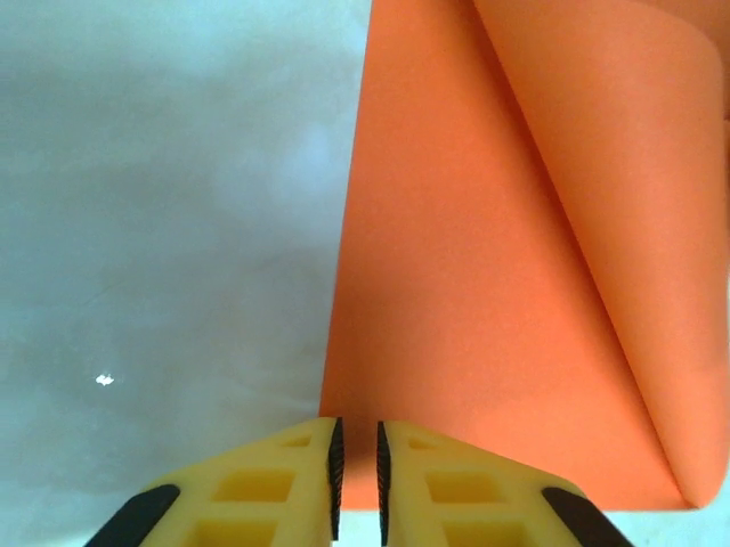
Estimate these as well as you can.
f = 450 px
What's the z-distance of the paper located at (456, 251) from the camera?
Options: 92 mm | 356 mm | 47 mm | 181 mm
92 mm

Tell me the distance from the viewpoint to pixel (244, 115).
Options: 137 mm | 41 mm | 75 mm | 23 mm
75 mm

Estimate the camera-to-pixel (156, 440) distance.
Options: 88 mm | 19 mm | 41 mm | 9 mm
88 mm

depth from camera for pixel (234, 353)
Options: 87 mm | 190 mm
87 mm

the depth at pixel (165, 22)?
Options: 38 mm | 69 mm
69 mm

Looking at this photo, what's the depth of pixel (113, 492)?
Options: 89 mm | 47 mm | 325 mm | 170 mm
89 mm

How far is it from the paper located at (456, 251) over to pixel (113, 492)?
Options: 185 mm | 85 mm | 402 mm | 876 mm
85 mm

